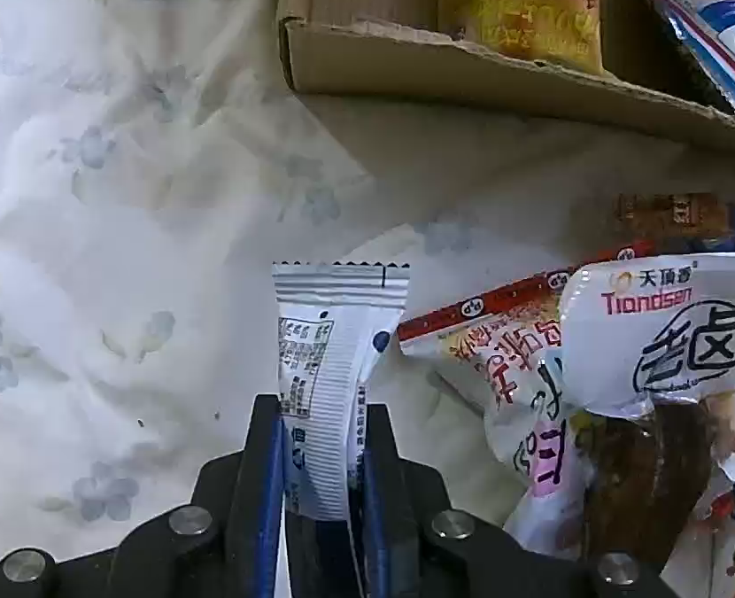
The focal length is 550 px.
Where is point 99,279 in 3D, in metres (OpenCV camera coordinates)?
(-0.092, -0.006, 0.172)

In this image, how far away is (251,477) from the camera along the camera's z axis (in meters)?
0.09

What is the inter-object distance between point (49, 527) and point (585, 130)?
0.26 m

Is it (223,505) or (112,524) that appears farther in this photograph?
(112,524)

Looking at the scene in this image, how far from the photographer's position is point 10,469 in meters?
0.16

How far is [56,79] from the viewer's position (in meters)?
0.18

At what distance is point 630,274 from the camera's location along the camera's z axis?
125 mm

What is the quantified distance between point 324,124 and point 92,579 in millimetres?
170

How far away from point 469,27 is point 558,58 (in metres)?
0.03

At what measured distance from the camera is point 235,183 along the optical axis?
18.5cm

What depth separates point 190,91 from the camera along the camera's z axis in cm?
19.3

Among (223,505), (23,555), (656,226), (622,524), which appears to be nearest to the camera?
(23,555)

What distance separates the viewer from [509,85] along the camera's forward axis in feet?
0.49

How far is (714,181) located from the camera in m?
0.21

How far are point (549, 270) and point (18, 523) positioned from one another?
0.21 metres

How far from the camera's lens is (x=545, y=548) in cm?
14.3

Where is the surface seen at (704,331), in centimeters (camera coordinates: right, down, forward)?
(9.4, 1.0, 13.1)

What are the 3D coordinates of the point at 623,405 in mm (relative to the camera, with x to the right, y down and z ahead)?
(69, 29, 133)

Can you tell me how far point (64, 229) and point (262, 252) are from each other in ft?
0.24

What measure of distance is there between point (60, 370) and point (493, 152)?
0.18 metres

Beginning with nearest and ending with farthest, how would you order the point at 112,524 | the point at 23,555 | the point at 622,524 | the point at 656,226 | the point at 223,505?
the point at 23,555 → the point at 223,505 → the point at 622,524 → the point at 112,524 → the point at 656,226

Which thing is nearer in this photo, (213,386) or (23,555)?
(23,555)

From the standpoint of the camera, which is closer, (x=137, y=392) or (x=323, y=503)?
(x=323, y=503)
